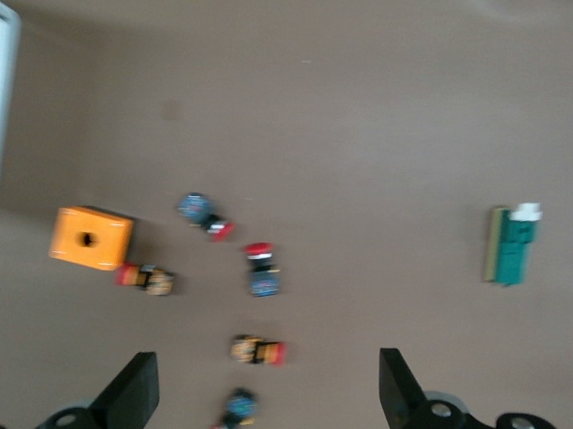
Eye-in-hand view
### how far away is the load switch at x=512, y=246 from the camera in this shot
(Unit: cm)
57.0

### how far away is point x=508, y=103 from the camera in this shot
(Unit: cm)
58.0

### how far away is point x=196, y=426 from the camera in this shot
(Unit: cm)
61.4

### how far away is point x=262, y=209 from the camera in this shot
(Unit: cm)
58.3

